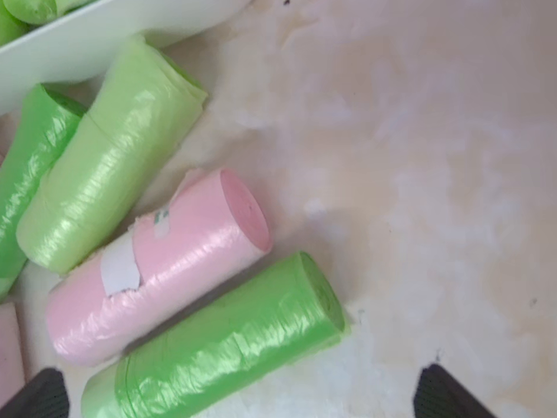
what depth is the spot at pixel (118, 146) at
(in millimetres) roughly 209 mm
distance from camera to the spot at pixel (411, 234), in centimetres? roughly 21.7 cm
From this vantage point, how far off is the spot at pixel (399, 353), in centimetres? roughly 21.9 cm
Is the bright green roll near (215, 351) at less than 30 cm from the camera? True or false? true
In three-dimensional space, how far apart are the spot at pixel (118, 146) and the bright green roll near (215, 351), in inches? roughly 4.4 in
